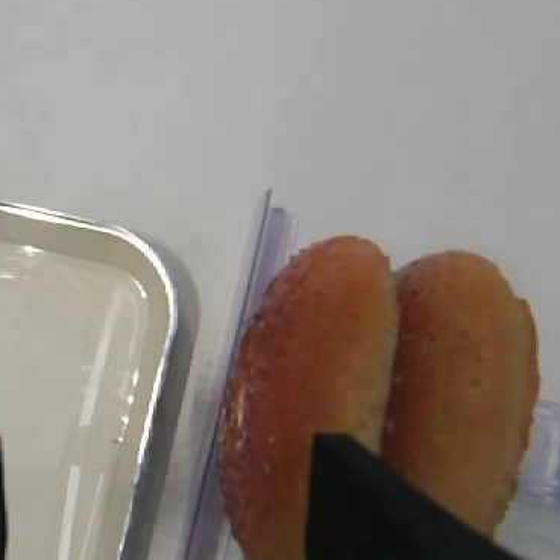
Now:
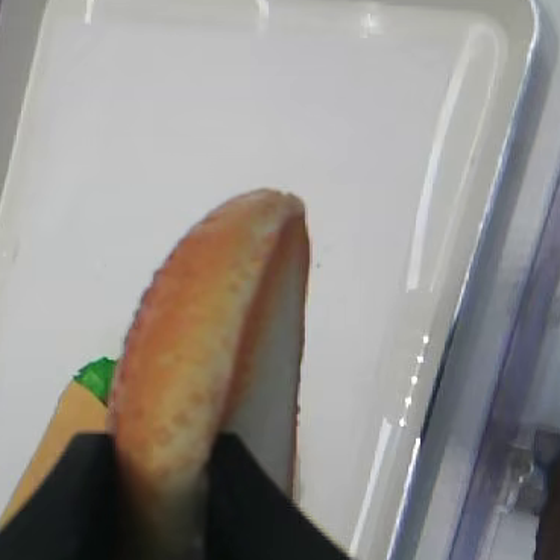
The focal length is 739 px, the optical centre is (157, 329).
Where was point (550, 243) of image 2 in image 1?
[196, 541]
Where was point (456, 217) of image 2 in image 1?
[97, 512]
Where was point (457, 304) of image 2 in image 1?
out of view
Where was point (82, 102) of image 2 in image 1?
out of view
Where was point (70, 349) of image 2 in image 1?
out of view
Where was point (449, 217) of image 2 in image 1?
[90, 511]
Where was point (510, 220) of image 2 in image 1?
[155, 513]
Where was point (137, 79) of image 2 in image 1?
out of view
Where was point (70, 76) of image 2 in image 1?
out of view
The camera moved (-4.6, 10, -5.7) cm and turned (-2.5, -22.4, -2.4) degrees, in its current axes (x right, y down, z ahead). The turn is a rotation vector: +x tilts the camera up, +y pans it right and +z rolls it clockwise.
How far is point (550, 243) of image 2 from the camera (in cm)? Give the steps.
Same point in image 1: (196, 541)
Lens distortion: small
Without the rotation = (196, 541) rotated by (2.5, 22.4, 2.4) degrees = (496, 534)
Disparity in y = 534 - 243 = 291 px
Pixels from centre = 534 - 329 = 205 px
Depth = (focal length · move down - pixels from centre · move ahead) / disparity = (739 · 10 - 205 · (-5.7)) / 291 = (7390 - (-1168.5)) / 291 = 8558.5 / 291 = 29.4 cm
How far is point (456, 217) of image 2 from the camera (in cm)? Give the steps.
Same point in image 1: (97, 512)
Lens distortion: small
Without the rotation = (97, 512) rotated by (2.5, 22.4, 2.4) degrees = (385, 489)
Disparity in y = 489 - 217 = 272 px
Pixels from centre = 489 - 329 = 160 px
Depth = (focal length · move down - pixels from centre · move ahead) / disparity = (739 · 10 - 160 · (-5.7)) / 272 = (7390 - (-912)) / 272 = 8302 / 272 = 30.5 cm
